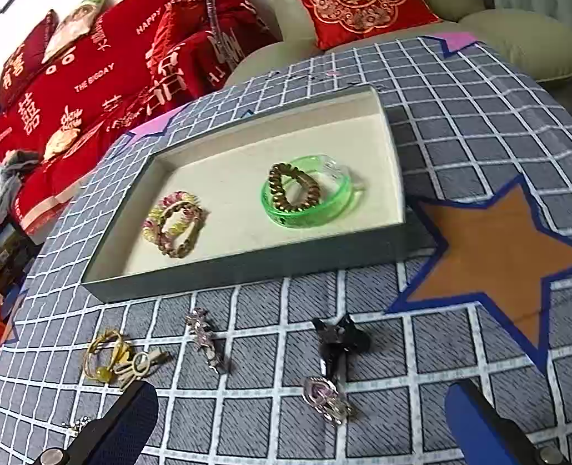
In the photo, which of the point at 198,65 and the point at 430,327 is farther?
the point at 198,65

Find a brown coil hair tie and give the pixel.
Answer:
(292, 187)

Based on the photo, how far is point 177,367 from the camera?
0.223 m

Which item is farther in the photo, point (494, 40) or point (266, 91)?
point (494, 40)

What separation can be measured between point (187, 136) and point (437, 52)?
0.415 m

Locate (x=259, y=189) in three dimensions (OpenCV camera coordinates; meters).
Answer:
(-0.026, -0.042, 0.326)

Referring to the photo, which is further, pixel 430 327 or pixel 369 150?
pixel 369 150

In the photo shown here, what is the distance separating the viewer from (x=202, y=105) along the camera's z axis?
612 mm

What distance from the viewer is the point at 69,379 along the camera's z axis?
0.258m

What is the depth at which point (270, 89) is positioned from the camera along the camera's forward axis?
0.524m

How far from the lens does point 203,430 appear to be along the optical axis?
18.3 centimetres

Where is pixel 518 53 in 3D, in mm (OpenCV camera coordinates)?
(520, -445, 579)

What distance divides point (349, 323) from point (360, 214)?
0.328 ft

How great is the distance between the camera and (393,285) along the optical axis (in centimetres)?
20.6

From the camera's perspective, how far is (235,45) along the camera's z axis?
1.192 meters

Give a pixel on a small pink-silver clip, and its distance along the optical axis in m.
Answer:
[328,398], 0.167 m

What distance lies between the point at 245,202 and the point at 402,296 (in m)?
0.176

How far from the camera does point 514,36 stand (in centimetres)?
60.1

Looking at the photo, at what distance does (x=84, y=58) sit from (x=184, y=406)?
79.17 inches
